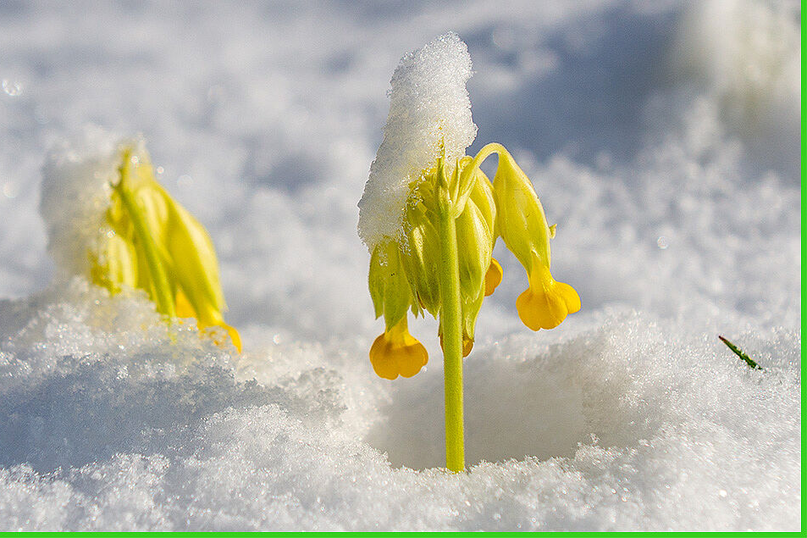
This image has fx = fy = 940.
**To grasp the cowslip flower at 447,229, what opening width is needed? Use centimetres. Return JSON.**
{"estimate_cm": 2.5}

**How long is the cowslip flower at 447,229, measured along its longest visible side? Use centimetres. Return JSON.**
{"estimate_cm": 5.7}

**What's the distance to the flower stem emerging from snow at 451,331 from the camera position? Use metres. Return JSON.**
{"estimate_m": 0.122}

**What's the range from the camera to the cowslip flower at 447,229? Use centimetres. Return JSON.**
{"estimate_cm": 12.1}

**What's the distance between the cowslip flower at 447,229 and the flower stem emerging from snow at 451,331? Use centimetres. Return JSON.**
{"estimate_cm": 1.3}

